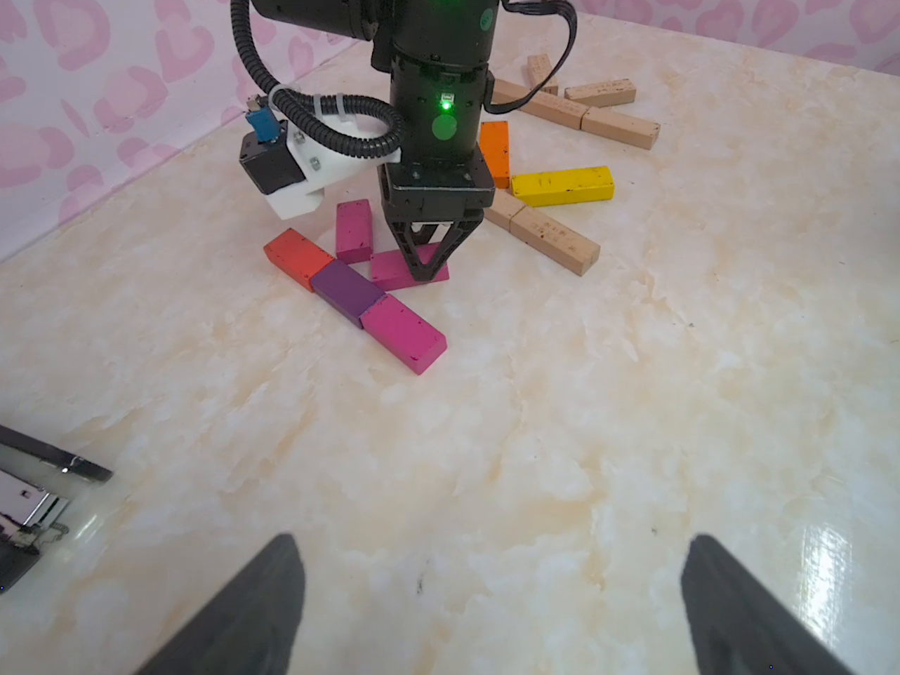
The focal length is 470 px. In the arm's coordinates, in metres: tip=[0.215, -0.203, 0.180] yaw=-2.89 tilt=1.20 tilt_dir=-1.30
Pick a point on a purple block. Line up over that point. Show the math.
Purple block: pixel (345, 288)
Spot straight below the gripper: (512, 665)
Error right in the image ~ -0.121 m
Error up in the image ~ 0.218 m
Image right, in the arm's axes = (cos(yaw), sin(yaw)) = (cos(-2.89), sin(-2.89)) = (-0.969, -0.249)
Image up, in the arm's axes = (-sin(yaw), cos(yaw)) = (0.249, -0.969)
Move = error right * image right + error up * image up = -0.121 * (-0.969, -0.249) + 0.218 * (0.249, -0.969) = (0.172, -0.181) m
Target = tip + move = (0.215, -0.203) + (0.172, -0.181) = (0.387, -0.384) m
Distance to move = sqrt(0.172**2 + (-0.181)**2) = 0.250 m
Lined up before moving (within 0.02 m)? 0.250 >= 0.02, so no
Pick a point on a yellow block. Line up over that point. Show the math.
Yellow block: pixel (587, 183)
Spot straight below the gripper: (512, 665)
Error right in the image ~ 0.080 m
Error up in the image ~ 0.324 m
Image right, in the arm's axes = (cos(yaw), sin(yaw)) = (cos(-2.89), sin(-2.89)) = (-0.969, -0.249)
Image up, in the arm's axes = (-sin(yaw), cos(yaw)) = (0.249, -0.969)
Move = error right * image right + error up * image up = 0.080 * (-0.969, -0.249) + 0.324 * (0.249, -0.969) = (0.003, -0.334) m
Target = tip + move = (0.215, -0.203) + (0.003, -0.334) = (0.218, -0.537) m
Distance to move = sqrt(0.003**2 + (-0.334)**2) = 0.334 m
Lined up before moving (within 0.02 m)? 0.334 >= 0.02, so no
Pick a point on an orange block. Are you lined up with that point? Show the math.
Orange block: pixel (293, 250)
Spot straight below the gripper: (512, 665)
Error right in the image ~ -0.173 m
Error up in the image ~ 0.260 m
Image right, in the arm's axes = (cos(yaw), sin(yaw)) = (cos(-2.89), sin(-2.89)) = (-0.969, -0.249)
Image up, in the arm's axes = (-sin(yaw), cos(yaw)) = (0.249, -0.969)
Move = error right * image right + error up * image up = -0.173 * (-0.969, -0.249) + 0.260 * (0.249, -0.969) = (0.232, -0.209) m
Target = tip + move = (0.215, -0.203) + (0.232, -0.209) = (0.447, -0.412) m
Distance to move = sqrt(0.232**2 + (-0.209)**2) = 0.312 m
Lined up (within 0.02 m)? 0.312 >= 0.02, so no
